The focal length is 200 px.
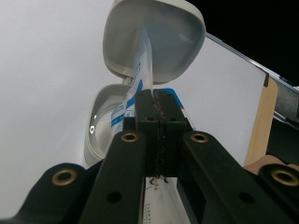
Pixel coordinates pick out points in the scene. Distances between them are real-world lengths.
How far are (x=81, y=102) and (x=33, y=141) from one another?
0.079m

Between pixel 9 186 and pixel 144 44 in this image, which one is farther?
pixel 9 186

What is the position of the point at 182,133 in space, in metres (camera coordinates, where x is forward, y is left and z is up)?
(0.090, -0.014, -0.009)

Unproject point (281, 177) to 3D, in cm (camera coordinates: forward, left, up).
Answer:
(6.5, -4.1, -2.0)

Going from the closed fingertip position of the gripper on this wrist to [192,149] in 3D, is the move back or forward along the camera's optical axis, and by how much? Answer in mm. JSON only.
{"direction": "back", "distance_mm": 38}

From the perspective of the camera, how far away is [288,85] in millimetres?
1542

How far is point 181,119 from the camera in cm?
9.2

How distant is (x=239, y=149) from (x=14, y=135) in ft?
1.033

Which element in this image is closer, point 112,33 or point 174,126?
point 174,126

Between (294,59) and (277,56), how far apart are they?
106 mm

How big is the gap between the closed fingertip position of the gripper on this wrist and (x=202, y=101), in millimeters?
250

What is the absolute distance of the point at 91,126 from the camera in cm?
16.4

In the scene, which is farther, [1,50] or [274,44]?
[274,44]

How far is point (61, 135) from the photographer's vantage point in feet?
0.811

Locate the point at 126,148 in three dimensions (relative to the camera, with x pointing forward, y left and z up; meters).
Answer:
(0.073, 0.008, -0.013)

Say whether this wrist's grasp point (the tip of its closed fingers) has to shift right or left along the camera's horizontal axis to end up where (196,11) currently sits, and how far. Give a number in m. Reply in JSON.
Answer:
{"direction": "right", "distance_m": 0.027}

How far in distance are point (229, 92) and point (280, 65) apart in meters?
1.168

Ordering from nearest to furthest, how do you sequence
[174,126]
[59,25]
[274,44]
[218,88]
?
[174,126] → [59,25] → [218,88] → [274,44]

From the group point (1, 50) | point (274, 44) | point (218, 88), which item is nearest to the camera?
point (1, 50)

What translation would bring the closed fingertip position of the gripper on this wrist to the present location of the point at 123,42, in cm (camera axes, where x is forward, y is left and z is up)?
(4.6, 2.4, 5.7)

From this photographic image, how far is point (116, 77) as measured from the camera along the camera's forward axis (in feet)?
1.033

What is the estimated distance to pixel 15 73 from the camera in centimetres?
26.9

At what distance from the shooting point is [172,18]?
5.52 inches

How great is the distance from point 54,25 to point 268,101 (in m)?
0.416

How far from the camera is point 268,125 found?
0.371m

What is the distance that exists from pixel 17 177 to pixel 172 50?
20.8 cm

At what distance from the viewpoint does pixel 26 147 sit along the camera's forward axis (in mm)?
229
